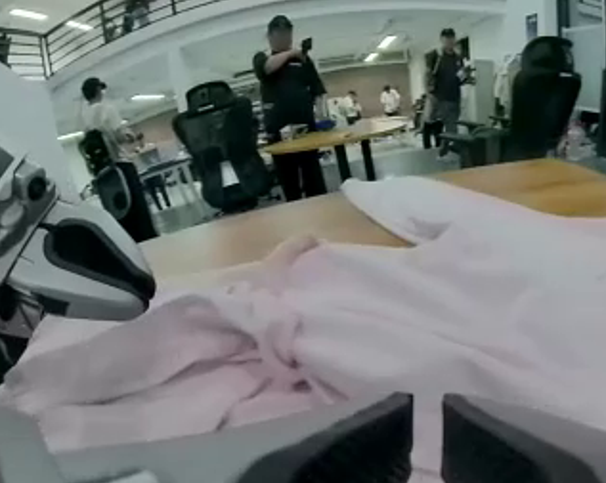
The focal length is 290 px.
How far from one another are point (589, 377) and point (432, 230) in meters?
0.21

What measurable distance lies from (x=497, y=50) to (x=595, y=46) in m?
1.97

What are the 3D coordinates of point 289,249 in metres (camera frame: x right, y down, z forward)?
(-0.015, 0.008, 0.328)

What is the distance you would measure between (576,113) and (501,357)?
4.93 m

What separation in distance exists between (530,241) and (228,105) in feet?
6.30

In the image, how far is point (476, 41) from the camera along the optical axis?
14.339 feet

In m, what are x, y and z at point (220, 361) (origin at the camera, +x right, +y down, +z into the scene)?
(-0.068, 0.091, 0.228)

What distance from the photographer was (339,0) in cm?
367.9

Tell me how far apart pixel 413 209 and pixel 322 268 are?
158mm

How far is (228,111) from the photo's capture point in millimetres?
1821

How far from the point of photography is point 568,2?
226.0 centimetres

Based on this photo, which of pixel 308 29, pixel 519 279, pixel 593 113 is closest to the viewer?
pixel 519 279

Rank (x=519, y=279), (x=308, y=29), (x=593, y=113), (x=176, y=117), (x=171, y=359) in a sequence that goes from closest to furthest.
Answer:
(x=519, y=279) → (x=171, y=359) → (x=176, y=117) → (x=593, y=113) → (x=308, y=29)

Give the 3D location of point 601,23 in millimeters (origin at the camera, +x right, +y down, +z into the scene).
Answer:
(3392, -3024, 1834)

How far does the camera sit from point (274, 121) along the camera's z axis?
2.23 meters

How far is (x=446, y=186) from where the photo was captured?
431mm

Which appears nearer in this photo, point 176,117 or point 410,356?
point 410,356

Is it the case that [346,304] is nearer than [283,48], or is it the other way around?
[346,304]

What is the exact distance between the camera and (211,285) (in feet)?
1.14

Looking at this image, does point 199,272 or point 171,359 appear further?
point 199,272

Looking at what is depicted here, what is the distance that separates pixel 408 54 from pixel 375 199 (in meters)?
6.60

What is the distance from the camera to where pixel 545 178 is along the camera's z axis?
389mm

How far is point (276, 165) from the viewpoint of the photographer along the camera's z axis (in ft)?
7.91
